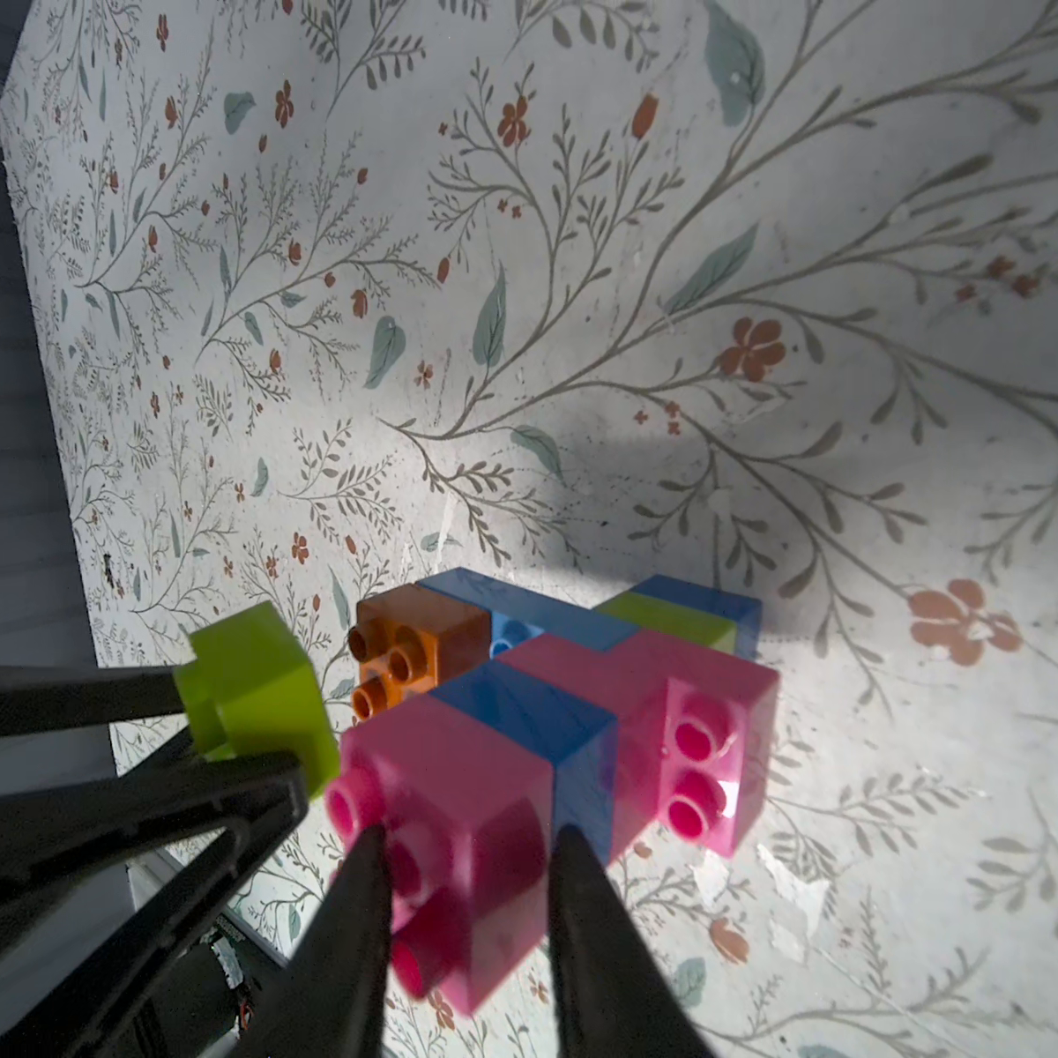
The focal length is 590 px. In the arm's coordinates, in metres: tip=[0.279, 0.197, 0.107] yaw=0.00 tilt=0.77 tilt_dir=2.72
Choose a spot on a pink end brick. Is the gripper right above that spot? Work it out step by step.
Pink end brick: at (437, 777)
Spot straight below the gripper: (484, 855)
Gap right in the image ~ -0.004 m
Gap up in the image ~ 0.015 m
Image right, in the arm's axes = (cos(yaw), sin(yaw)) = (cos(0.00), sin(0.00)) = (1.000, 0.000)
Image up, in the arm's axes = (-sin(yaw), cos(yaw)) = (0.000, 1.000)
Move = gap right * image right + gap up * image up = -0.004 * (1.000, 0.000) + 0.015 * (0.000, 1.000) = (-0.004, 0.015) m
New position = tip + move = (0.279, 0.197) + (-0.004, 0.015) = (0.275, 0.212) m
Distance to move = sqrt((-0.004)**2 + 0.015**2) = 0.016 m
Lined up (within 0.02 m)? 0.016 < 0.02, so yes
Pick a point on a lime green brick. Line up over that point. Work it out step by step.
Lime green brick: at (249, 692)
Spot straight below the gripper: (484, 855)
Gap right in the image ~ -0.048 m
Gap up in the image ~ 0.016 m
Image right, in the arm's axes = (cos(yaw), sin(yaw)) = (cos(0.00), sin(0.00)) = (1.000, 0.000)
Image up, in the arm's axes = (-sin(yaw), cos(yaw)) = (0.000, 1.000)
Move = gap right * image right + gap up * image up = -0.048 * (1.000, 0.000) + 0.016 * (0.000, 1.000) = (-0.048, 0.016) m
New position = tip + move = (0.279, 0.197) + (-0.048, 0.016) = (0.231, 0.213) m
Distance to move = sqrt((-0.048)**2 + 0.016**2) = 0.051 m
Lined up before moving (within 0.02 m)? 0.051 >= 0.02, so no
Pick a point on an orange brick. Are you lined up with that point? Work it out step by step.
Orange brick: at (420, 637)
Spot straight below the gripper: (484, 855)
Gap right in the image ~ -0.048 m
Gap up in the image ~ 0.014 m
Image right, in the arm's axes = (cos(yaw), sin(yaw)) = (cos(0.00), sin(0.00)) = (1.000, 0.000)
Image up, in the arm's axes = (-sin(yaw), cos(yaw)) = (0.000, 1.000)
Move = gap right * image right + gap up * image up = -0.048 * (1.000, 0.000) + 0.014 * (0.000, 1.000) = (-0.048, 0.014) m
New position = tip + move = (0.279, 0.197) + (-0.048, 0.014) = (0.231, 0.211) m
Distance to move = sqrt((-0.048)**2 + 0.014**2) = 0.050 m
Lined up (within 0.02 m)? 0.050 >= 0.02, so no
